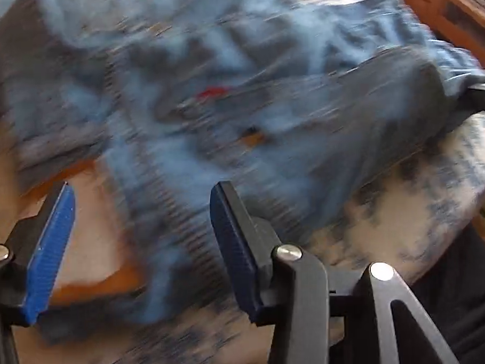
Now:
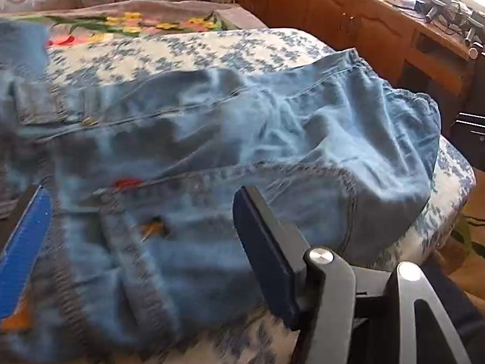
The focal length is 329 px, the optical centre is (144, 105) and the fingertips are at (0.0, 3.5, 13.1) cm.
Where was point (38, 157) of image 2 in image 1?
[104, 73]
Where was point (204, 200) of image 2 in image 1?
[297, 108]
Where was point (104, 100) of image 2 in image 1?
[165, 8]
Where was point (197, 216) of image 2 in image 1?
[293, 124]
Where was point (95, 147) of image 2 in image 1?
[170, 56]
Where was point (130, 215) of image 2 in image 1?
[227, 127]
